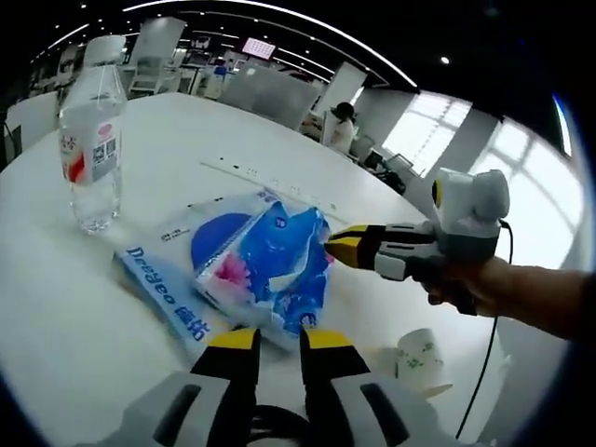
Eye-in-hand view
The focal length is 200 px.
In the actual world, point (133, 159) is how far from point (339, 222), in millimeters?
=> 365 mm
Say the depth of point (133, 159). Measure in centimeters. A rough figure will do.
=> 23 cm
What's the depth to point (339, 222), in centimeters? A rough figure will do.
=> 33 cm
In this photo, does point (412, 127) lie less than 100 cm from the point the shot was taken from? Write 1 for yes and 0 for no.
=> 0
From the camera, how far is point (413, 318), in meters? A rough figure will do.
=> 0.24 m
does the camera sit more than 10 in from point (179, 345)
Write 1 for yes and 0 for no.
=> 0
